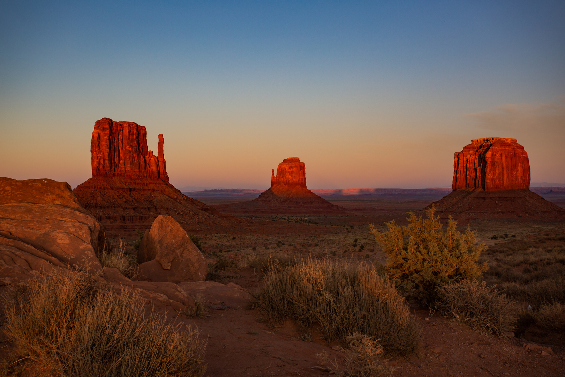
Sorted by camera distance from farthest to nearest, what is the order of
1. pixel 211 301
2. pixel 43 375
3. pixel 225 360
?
pixel 211 301 > pixel 225 360 > pixel 43 375

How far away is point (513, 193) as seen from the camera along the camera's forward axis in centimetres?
6119

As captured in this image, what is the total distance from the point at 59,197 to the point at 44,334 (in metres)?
7.73

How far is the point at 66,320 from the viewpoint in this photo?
331cm

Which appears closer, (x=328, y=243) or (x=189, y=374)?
(x=189, y=374)

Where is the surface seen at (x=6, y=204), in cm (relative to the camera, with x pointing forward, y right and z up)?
(821, -700, -39)

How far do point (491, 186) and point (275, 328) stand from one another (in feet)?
233

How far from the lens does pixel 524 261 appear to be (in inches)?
533

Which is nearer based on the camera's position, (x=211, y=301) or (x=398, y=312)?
(x=398, y=312)

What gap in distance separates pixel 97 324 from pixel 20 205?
22.6ft

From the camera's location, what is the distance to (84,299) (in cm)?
379

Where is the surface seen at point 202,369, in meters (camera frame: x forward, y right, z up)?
(3.33, -0.82, -1.86)

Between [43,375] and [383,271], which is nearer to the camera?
[43,375]

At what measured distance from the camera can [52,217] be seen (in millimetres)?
7848

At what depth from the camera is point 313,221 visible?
6662 centimetres

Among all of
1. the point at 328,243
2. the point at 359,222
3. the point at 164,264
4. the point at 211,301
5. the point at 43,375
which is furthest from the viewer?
the point at 359,222

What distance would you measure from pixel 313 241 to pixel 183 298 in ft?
83.5

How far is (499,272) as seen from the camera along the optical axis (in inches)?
476

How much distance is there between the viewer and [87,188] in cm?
4638

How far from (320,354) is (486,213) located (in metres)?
60.6

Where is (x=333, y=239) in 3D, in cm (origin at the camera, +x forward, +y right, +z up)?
(2991, 471, -468)

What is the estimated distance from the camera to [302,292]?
5996 mm

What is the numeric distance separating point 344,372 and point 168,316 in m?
2.87
